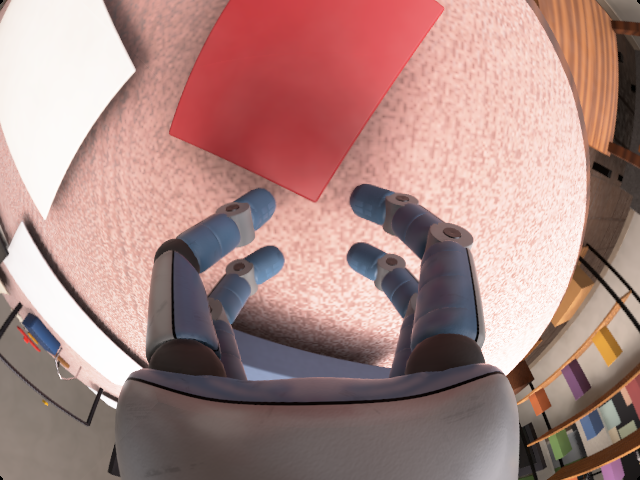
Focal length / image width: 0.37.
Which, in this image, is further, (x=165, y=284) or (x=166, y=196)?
(x=166, y=196)

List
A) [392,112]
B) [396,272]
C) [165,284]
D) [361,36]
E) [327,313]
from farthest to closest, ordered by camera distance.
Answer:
1. [327,313]
2. [392,112]
3. [396,272]
4. [361,36]
5. [165,284]

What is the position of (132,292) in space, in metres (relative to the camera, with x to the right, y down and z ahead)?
(-0.228, 0.064, 0.224)

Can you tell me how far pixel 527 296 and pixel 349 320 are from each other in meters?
0.276

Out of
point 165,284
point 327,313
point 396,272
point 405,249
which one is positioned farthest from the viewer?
point 327,313

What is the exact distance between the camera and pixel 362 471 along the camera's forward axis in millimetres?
19

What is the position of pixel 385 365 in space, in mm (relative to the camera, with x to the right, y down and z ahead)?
(97, 186, 312)

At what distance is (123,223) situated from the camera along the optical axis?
0.174 metres

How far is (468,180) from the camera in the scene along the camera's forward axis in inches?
6.43

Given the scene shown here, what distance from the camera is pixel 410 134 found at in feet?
0.478

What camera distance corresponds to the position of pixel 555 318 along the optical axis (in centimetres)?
127.1

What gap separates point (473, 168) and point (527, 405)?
5.114 metres

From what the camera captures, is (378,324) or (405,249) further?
(378,324)

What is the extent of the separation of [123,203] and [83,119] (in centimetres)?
8.6

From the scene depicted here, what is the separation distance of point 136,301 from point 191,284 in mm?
266

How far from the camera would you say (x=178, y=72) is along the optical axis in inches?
4.50

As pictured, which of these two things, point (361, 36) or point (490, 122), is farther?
point (490, 122)

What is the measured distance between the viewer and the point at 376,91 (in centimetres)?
9.4

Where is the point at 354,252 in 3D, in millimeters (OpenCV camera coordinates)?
(20, 7, 137)

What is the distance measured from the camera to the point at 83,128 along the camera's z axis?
10.4cm

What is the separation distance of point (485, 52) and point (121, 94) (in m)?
0.274

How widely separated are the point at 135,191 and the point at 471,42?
0.288m

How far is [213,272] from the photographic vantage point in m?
0.206
